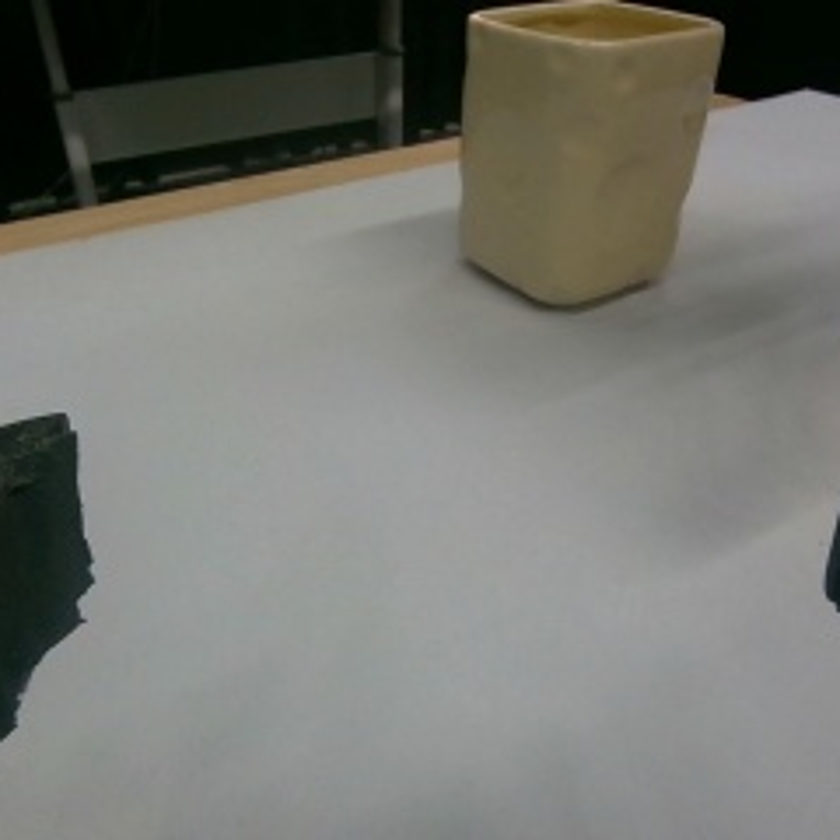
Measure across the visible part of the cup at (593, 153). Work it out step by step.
Physical span ≈ 9.7 cm
Edges: (464, 143), (694, 161)
Apparent span = √((694 − 464)² + (161 − 143)²) = 231 px
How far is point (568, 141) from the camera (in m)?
0.291
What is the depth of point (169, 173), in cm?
172.8
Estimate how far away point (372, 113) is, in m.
1.816
